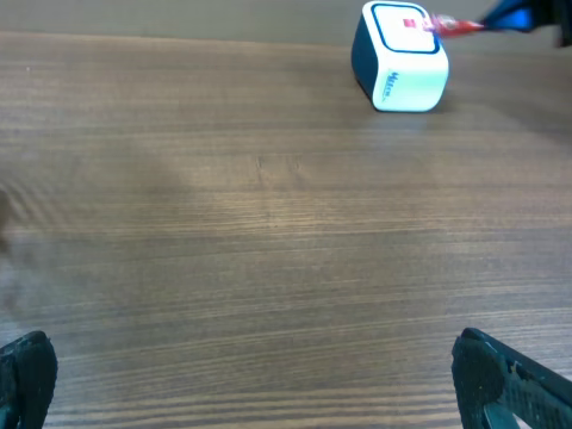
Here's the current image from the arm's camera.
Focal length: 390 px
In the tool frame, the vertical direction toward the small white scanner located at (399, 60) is up.
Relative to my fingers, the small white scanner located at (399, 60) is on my right.
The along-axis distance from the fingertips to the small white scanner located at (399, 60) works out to 39.3 cm.
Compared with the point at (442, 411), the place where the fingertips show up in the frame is higher.
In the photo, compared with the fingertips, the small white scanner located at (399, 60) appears higher.
